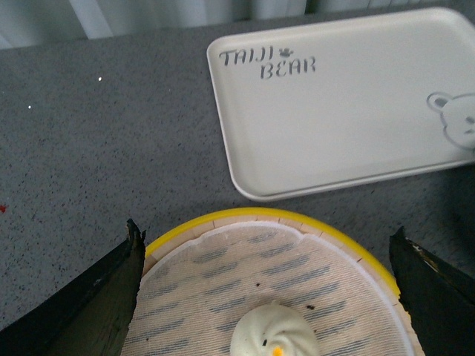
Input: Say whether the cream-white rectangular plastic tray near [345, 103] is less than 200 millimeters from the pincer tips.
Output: no
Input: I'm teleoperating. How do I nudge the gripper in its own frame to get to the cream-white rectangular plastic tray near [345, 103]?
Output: right by 127 millimeters, then down by 30 millimeters, then forward by 292 millimeters
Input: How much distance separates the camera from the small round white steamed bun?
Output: 188 millimeters
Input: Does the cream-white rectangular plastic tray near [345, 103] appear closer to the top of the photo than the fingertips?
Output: yes
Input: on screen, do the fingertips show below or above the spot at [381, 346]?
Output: above
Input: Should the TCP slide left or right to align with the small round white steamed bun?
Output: right
